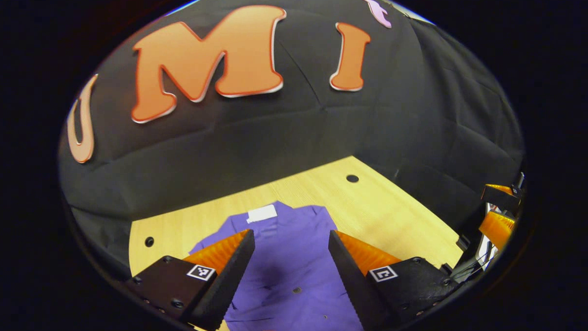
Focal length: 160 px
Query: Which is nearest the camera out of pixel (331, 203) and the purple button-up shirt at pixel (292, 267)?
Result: the purple button-up shirt at pixel (292, 267)
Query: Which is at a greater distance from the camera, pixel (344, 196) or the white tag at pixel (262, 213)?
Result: pixel (344, 196)
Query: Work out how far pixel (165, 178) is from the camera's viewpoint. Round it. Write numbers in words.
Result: thirty-six centimetres
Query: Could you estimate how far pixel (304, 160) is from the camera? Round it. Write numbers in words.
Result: fifty-nine centimetres
